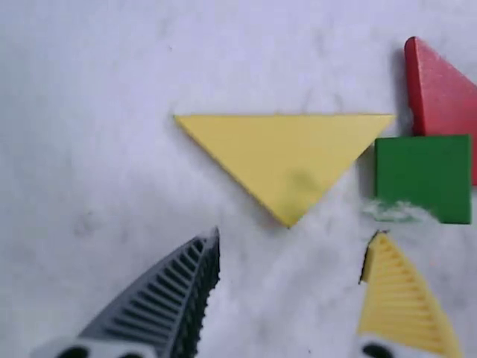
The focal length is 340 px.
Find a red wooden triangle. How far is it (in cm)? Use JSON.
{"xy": [440, 97], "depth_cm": 13.4}
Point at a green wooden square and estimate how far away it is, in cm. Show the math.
Location: (423, 180)
Opposite edges: (422, 136), (422, 207)
Apparent size = 207 − 136 = 71 px
Physical size ≈ 2.6 cm
Depth = focal length × physical size ÷ apparent size = 340 × 2.6 ÷ 71 = 12.5 cm
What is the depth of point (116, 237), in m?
0.134
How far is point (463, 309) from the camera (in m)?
0.140
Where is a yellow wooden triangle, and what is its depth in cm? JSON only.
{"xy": [287, 160], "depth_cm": 12.8}
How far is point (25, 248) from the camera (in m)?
0.132
